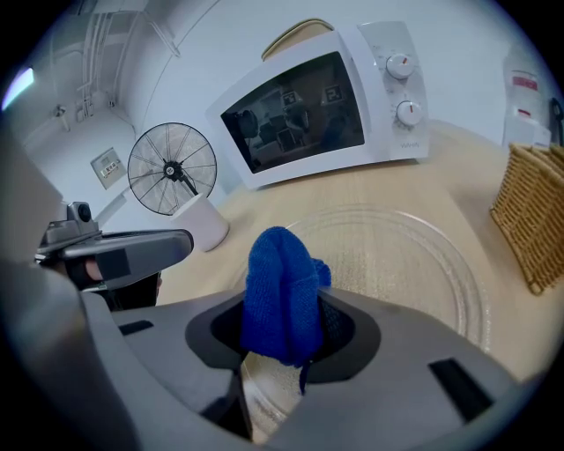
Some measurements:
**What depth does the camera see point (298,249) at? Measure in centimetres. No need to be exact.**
roughly 10 cm

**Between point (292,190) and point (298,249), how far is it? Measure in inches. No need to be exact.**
roughly 8 in

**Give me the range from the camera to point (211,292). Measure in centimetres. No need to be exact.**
roughly 16 cm

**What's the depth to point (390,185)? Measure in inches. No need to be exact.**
roughly 7 in

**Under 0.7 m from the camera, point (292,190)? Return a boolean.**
true

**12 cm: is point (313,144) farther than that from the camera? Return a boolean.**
true

